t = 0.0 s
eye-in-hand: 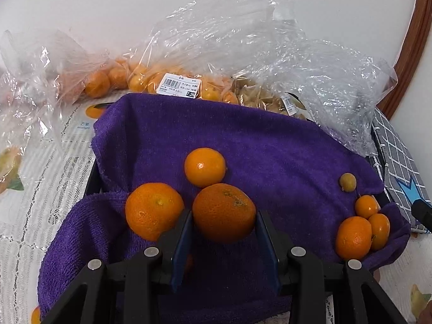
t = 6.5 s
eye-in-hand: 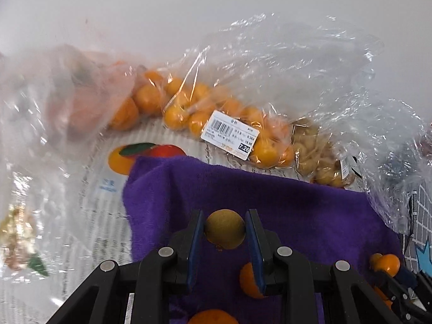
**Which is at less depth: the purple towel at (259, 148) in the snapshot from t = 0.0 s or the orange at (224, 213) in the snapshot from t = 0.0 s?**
orange

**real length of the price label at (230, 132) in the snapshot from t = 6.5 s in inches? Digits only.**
2.3

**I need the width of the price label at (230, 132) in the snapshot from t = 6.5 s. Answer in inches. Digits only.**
1.5

